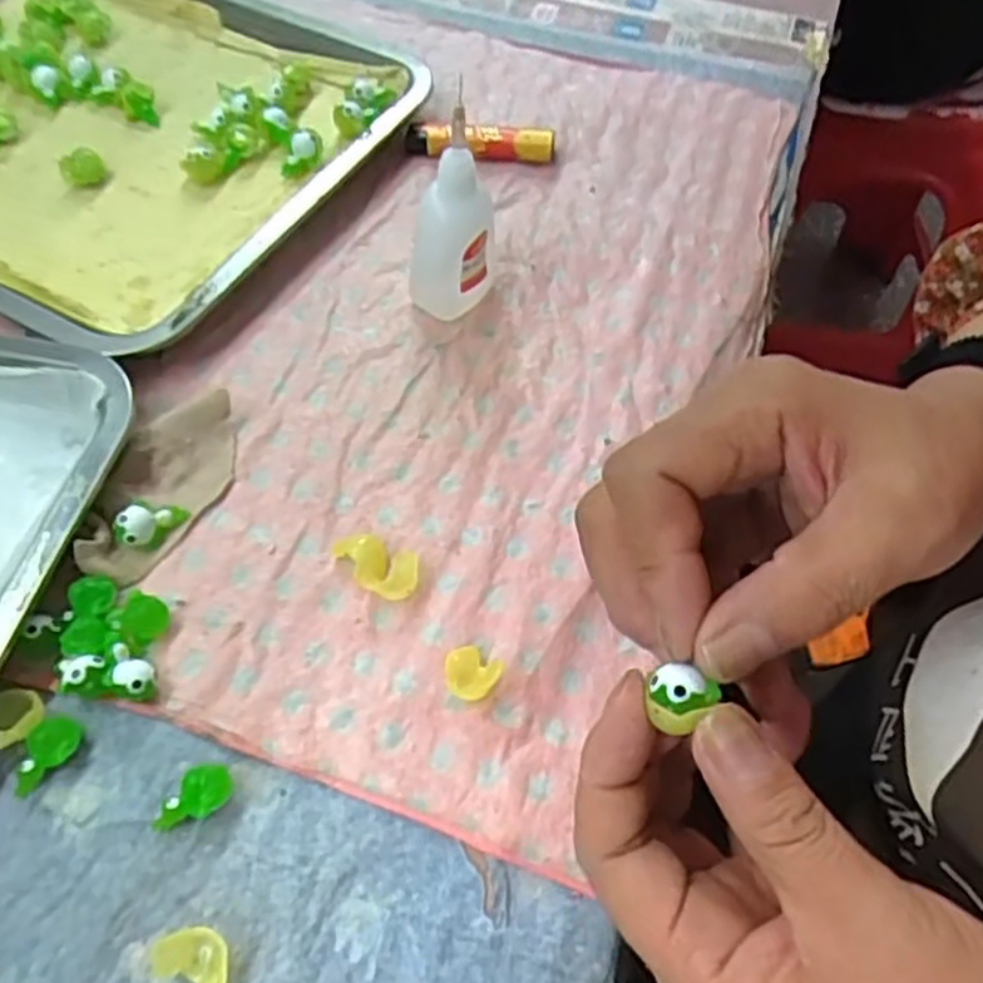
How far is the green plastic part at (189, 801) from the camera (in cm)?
28.8
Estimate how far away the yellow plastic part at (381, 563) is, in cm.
34.2
